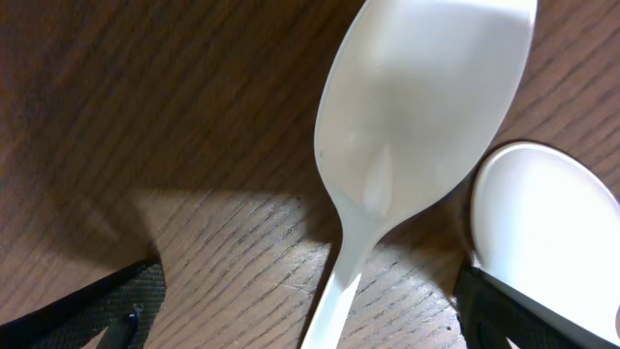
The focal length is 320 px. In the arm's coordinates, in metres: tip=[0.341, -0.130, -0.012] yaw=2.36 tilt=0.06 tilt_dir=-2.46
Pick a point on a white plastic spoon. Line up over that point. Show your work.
White plastic spoon: at (429, 63)
Where the gripper would land: (306, 287)
Error right in the image ~ 0.028 m
Error up in the image ~ 0.064 m
Image right, in the arm's axes = (cos(yaw), sin(yaw)) = (cos(2.36), sin(2.36)) = (-0.710, 0.704)
Image up, in the arm's axes = (-sin(yaw), cos(yaw)) = (-0.704, -0.710)
Move = error right * image right + error up * image up = 0.028 * (-0.710, 0.704) + 0.064 * (-0.704, -0.710) = (-0.065, -0.026) m
Target = tip + move = (0.341, -0.130) + (-0.065, -0.026) = (0.276, -0.156) m
Length of the move = sqrt((-0.065)**2 + (-0.026)**2) = 0.070 m
Lined up already (within 0.02 m)? 0.070 >= 0.02, so no
